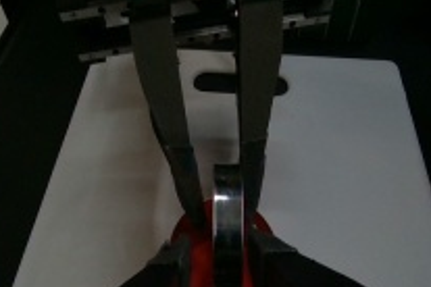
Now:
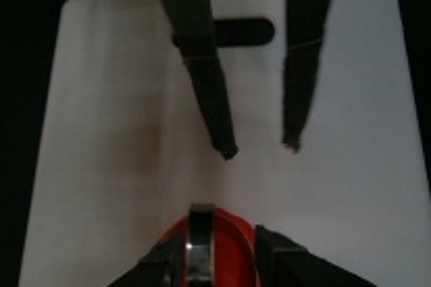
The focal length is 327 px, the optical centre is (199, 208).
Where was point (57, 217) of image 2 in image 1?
[64, 222]
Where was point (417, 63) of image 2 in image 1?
[421, 124]
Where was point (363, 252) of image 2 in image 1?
[379, 284]
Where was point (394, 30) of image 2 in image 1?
[398, 96]
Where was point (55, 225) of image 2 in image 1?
[60, 229]
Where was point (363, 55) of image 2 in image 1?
[370, 113]
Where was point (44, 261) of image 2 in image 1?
[45, 261]
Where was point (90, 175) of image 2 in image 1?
[102, 188]
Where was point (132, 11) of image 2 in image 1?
hidden
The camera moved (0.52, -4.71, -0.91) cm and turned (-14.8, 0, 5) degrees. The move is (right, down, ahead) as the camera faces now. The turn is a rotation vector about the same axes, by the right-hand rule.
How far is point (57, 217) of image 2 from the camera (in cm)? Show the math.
In image 1: (64, 222)
Lens distortion: small
Without the rotation = (64, 222) rotated by (14.8, 0, -5) degrees = (60, 149)
Shift in y = 149 − 217 = -68 px
Pixels from centre = 149 − 208 = -59 px
Depth = (focal length × move down − pixels from centre × move ahead) ÷ shift = (327 × (-4.71) − (-59) × (-0.91)) ÷ (-68) = (-1540.17 − 53.69) ÷ (-68) = -1593.86 ÷ (-68) = 23.4 cm
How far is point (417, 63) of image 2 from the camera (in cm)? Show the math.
In image 1: (421, 124)
Lens distortion: small, but non-square pixels can throw off triangulation
Estimated depth ≈ 24.3 cm
